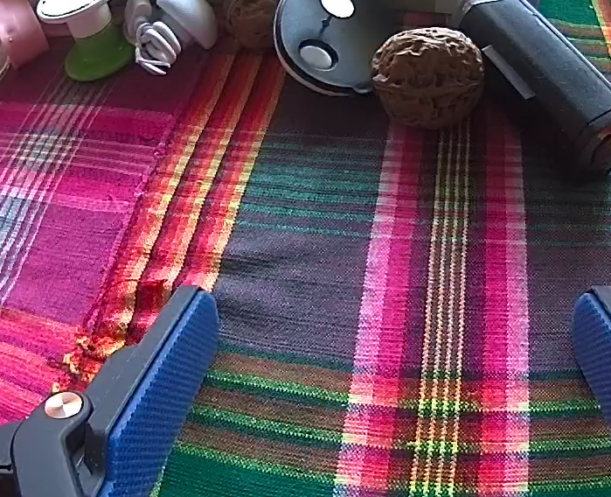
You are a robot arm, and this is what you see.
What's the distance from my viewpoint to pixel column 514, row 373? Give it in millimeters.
It's 111mm away.
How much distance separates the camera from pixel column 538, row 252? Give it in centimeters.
It's about 12.5cm away.
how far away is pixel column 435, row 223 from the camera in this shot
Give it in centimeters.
Estimated at 13.4cm.
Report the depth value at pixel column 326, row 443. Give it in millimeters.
That's 110mm.
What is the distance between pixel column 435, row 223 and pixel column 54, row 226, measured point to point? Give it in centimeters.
It's about 11.0cm.
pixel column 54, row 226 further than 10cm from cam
Yep
